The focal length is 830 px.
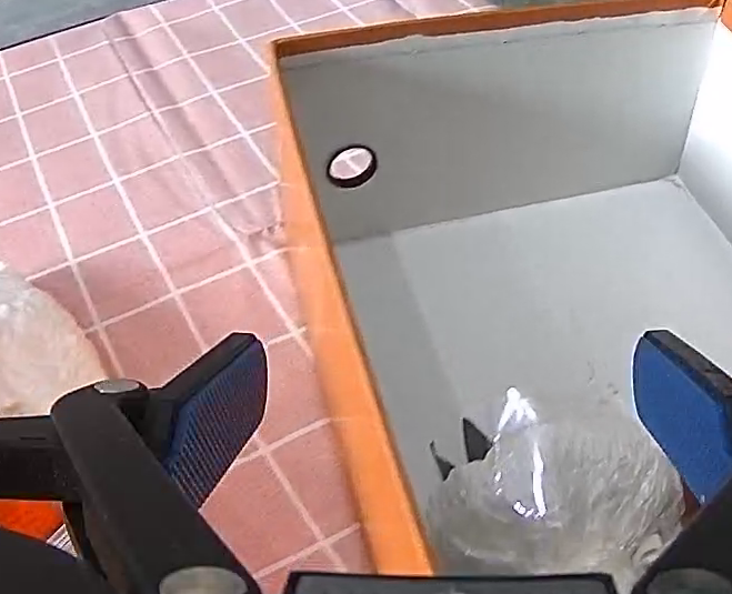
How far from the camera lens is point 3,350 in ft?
0.971

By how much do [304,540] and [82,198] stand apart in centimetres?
21.7

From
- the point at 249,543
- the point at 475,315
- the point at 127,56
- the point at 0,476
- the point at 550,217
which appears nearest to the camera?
the point at 0,476

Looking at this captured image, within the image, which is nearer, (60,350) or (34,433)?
(34,433)

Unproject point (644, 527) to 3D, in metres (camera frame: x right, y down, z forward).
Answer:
(0.087, 0.077, 0.250)

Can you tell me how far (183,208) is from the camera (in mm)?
403

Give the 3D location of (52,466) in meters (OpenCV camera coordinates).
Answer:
(-0.037, 0.021, 0.093)

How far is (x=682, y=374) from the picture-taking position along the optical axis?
0.121 metres

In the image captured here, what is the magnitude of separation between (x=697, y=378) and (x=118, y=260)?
0.311m

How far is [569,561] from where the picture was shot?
0.243 meters

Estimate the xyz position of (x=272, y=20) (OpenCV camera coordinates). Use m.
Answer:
(-0.063, -0.178, 0.518)

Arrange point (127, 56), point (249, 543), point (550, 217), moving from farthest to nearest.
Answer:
point (127, 56) → point (550, 217) → point (249, 543)

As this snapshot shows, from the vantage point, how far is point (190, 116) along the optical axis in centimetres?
45.2

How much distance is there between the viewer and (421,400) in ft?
1.070

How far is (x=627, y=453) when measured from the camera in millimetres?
256

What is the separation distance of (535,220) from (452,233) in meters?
0.042

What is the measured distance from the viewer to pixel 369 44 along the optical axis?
0.305 metres

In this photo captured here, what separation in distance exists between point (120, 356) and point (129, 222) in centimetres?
8.2

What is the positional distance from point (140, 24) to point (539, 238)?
308mm

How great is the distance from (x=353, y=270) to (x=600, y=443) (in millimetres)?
153

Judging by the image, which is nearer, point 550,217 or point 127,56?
point 550,217

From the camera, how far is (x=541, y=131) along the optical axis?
14.35 inches

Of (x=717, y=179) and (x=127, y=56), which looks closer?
(x=717, y=179)
